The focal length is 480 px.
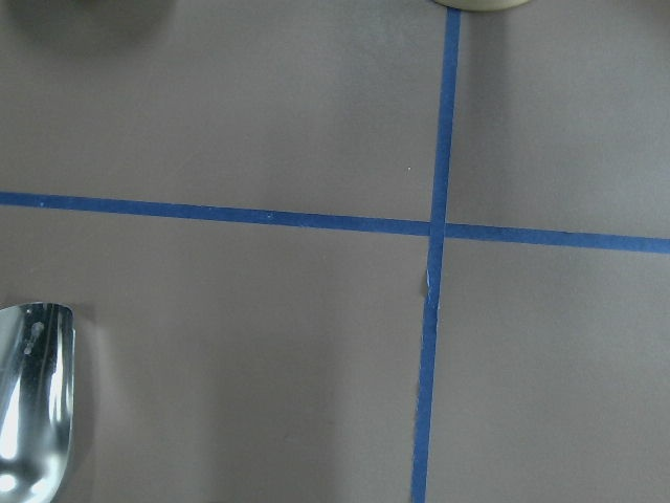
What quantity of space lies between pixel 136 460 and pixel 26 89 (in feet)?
0.93

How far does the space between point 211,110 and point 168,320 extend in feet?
0.51

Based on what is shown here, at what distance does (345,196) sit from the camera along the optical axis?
341 millimetres

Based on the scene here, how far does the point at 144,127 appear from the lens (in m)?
0.35

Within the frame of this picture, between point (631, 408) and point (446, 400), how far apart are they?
0.12 metres

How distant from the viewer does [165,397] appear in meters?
0.34

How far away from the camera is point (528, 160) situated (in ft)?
1.10

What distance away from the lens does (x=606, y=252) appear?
1.079 ft

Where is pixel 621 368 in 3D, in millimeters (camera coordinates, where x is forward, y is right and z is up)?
(324, 191, -79)

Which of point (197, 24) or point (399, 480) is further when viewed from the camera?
point (197, 24)

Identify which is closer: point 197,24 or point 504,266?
point 504,266

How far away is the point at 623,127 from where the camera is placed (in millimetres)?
332

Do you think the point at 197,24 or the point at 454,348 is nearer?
the point at 454,348

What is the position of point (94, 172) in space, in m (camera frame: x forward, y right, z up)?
(0.354, -0.177, 0.057)

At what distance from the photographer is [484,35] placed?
0.34m

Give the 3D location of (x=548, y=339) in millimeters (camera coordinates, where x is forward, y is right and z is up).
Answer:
(328, 143, -60)

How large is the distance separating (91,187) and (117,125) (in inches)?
1.93

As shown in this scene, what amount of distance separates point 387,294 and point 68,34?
12.03 inches

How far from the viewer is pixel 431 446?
1.077ft

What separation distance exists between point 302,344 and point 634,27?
0.32 m

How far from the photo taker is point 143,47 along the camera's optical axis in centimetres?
35.6
